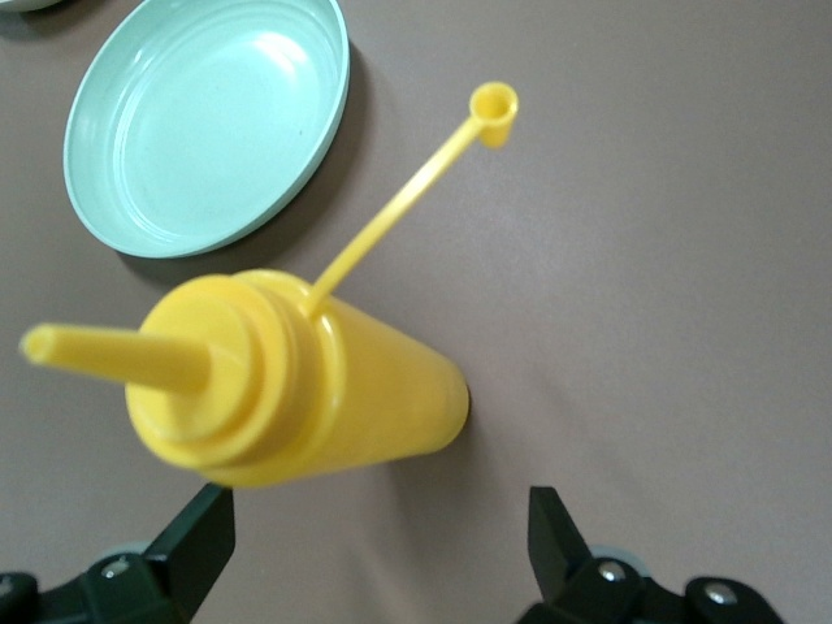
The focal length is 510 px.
### Camera view: the yellow plastic squeeze bottle left or right of the gripper?
left

### The yellow plastic squeeze bottle: does the gripper go up or down in its camera picture to point straight at it?
up

### Which direction and how far sideways to align the fingertips with the plate at pixel 206,113?
left by 0.124 meters

### How far forward until the jaws are level with the plate at pixel 206,113?
about 0.177 meters

### The plate at pixel 206,113: how far above or below the gripper axis, as the wrist camera sees it?
up by 0.169 meters

